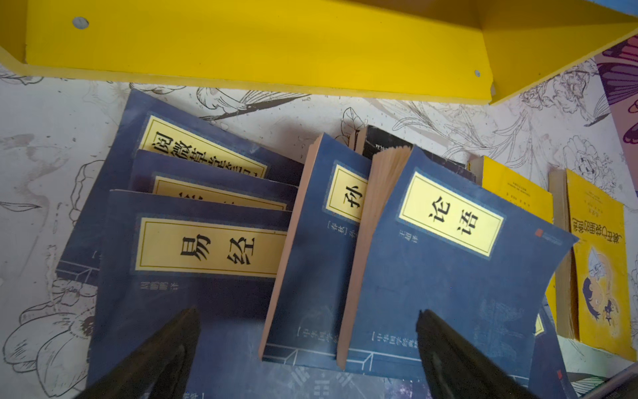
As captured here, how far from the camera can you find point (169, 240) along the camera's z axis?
14.1 centimetres

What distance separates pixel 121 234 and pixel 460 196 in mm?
223

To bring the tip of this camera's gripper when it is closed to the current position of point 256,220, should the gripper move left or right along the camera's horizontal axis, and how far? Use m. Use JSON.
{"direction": "left", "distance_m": 0.034}

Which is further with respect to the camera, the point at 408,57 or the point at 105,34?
the point at 408,57

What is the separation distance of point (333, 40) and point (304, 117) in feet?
0.289

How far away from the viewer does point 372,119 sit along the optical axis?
25.3cm

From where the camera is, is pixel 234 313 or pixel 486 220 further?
pixel 486 220

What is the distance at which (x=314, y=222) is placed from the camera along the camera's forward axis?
0.144m

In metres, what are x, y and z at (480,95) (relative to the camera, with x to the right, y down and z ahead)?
(0.233, -0.125, 0.298)

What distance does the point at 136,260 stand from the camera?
0.446 feet

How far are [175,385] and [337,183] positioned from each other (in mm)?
121

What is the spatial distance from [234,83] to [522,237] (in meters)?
0.273

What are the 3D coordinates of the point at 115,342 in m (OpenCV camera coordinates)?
(-0.113, 0.082, 0.133)

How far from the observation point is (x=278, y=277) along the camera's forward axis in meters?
0.138

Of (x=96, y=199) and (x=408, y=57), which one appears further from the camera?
(x=408, y=57)

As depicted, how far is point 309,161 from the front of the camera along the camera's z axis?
15.3 centimetres

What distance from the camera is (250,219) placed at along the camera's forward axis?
154 millimetres

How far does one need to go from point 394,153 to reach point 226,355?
0.164 metres

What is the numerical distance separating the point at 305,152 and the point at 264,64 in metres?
0.087

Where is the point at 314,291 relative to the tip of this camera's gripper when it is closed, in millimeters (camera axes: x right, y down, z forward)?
(6, 5, 45)

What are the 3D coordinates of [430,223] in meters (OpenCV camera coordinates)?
(0.086, 0.018, 0.154)

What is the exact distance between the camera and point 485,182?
262 millimetres

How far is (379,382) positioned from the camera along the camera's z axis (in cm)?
16.7

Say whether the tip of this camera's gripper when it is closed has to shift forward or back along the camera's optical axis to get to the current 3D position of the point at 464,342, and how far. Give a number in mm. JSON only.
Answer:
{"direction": "back", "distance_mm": 23}

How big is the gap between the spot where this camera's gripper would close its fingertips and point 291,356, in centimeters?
4.9

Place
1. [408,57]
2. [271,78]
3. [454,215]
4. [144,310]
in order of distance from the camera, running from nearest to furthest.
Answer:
[144,310] < [454,215] < [271,78] < [408,57]

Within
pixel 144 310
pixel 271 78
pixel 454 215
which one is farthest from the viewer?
pixel 271 78
